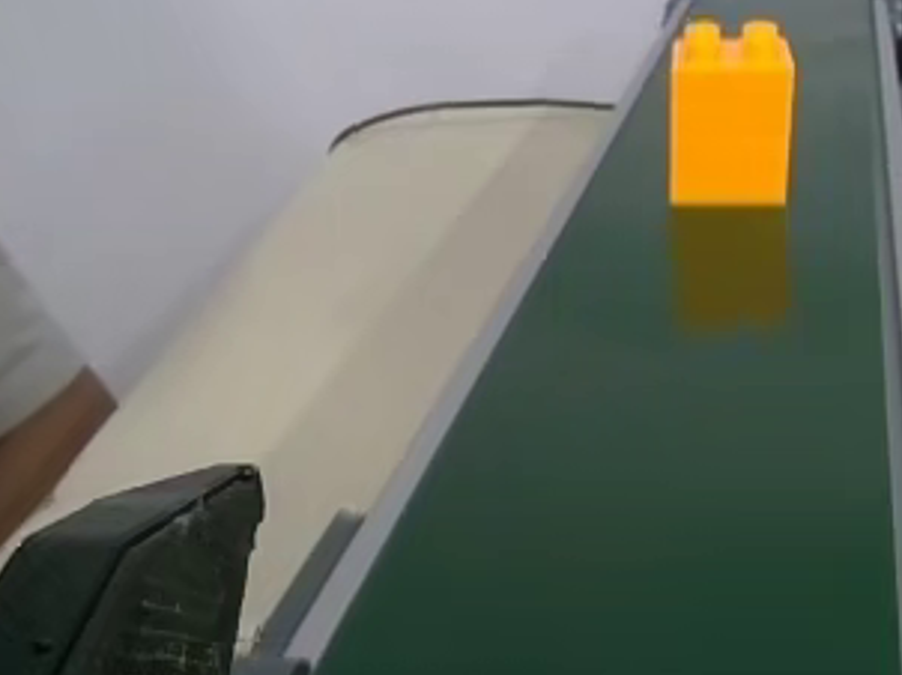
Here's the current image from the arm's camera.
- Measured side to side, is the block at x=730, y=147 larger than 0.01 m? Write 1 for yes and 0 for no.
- 1
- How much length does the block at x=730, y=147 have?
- Roughly 4.0 cm
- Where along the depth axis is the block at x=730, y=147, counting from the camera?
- Roughly 28.8 cm
